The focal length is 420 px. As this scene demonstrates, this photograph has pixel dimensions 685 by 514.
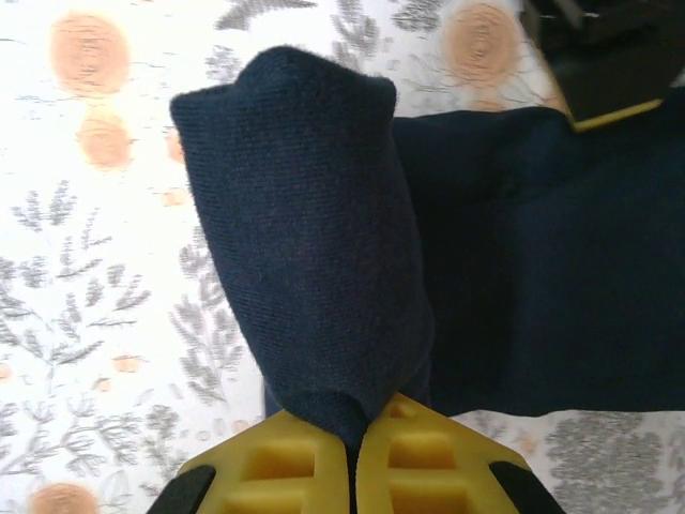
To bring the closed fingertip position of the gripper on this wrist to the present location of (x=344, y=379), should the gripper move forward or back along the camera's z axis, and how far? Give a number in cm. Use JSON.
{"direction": "back", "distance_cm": 2.2}

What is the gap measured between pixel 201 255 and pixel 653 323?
258mm

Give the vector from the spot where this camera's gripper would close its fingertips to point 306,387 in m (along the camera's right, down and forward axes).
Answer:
(-0.008, -0.013, -0.021)

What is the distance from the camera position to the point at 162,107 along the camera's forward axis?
20.7cm

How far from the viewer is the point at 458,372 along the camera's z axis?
239mm

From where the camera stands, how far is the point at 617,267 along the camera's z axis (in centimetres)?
23.3

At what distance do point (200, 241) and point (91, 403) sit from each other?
0.380 feet

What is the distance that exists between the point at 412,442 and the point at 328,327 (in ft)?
0.082

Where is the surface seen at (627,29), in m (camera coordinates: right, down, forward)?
(0.089, -0.071, 0.130)

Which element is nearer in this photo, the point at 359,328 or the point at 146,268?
the point at 359,328

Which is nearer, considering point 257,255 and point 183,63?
point 257,255

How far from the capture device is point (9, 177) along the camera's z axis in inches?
8.17

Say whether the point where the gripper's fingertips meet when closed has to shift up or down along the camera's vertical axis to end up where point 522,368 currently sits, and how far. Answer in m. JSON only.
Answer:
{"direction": "down", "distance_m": 0.029}

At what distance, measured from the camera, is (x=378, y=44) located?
21.0 centimetres

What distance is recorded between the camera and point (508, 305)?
236 millimetres

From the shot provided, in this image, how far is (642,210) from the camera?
8.95 inches

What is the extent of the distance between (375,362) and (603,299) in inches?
8.42

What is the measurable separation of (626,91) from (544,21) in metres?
0.053

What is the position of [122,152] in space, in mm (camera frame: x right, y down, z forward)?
(-113, -53, 210)

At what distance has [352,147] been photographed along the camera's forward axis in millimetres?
61

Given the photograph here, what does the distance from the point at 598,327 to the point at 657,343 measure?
0.121 feet

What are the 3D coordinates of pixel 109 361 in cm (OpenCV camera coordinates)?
(-13.3, 5.9, 23.3)

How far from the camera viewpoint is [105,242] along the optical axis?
219mm

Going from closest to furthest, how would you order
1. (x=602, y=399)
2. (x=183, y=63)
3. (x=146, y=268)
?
(x=183, y=63) < (x=146, y=268) < (x=602, y=399)

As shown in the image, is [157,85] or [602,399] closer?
[157,85]

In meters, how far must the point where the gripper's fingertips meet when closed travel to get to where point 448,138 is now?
0.157

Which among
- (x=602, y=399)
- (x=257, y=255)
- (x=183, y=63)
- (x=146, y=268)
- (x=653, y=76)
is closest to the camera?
(x=257, y=255)
